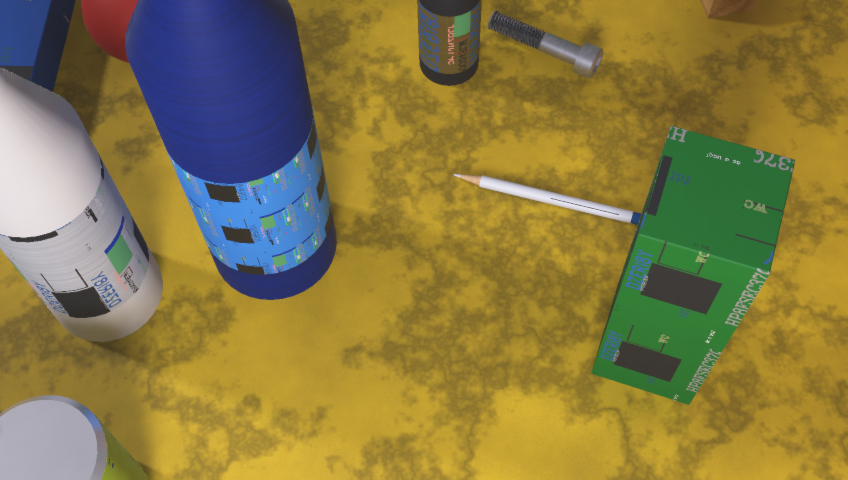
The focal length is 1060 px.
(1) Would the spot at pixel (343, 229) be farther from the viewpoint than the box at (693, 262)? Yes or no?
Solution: yes
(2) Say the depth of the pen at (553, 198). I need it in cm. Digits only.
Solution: 75.4
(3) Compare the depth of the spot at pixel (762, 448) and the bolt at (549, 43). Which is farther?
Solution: bolt at (549, 43)
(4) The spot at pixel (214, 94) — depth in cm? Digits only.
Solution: 52.2
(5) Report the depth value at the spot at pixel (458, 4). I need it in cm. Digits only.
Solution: 73.0
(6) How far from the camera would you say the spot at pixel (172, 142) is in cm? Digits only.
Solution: 57.2
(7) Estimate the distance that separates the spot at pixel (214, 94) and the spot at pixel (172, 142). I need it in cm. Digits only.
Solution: 6.3
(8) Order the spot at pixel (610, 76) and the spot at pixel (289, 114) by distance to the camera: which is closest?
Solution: spot at pixel (289, 114)
